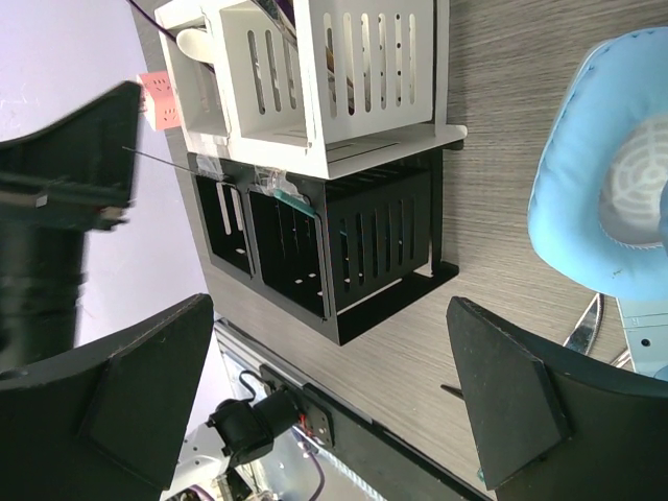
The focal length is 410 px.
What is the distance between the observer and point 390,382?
0.46 m

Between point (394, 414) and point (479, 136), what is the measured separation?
334 mm

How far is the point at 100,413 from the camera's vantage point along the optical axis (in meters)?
0.08

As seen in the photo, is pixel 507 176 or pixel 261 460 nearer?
pixel 507 176

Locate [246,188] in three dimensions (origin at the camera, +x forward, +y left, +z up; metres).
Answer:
(0.284, 0.062, 0.043)

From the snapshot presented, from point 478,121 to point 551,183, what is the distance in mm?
116

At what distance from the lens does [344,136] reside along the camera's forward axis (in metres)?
0.23

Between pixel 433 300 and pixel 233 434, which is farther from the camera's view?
pixel 233 434

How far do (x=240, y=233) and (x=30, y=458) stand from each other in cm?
32.8

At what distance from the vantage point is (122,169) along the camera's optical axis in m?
0.27

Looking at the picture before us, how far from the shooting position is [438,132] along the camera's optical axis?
28.1 cm

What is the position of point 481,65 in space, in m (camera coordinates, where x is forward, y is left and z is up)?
(0.262, -0.094, 0.119)

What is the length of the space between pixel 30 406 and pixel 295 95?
0.838ft

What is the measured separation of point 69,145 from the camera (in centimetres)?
25.1

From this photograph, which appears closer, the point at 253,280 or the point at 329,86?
the point at 329,86

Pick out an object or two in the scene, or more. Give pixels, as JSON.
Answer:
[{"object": "light blue ring", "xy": [595, 157]}]

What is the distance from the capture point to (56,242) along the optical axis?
25.1cm

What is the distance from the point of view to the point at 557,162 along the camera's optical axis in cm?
17.2
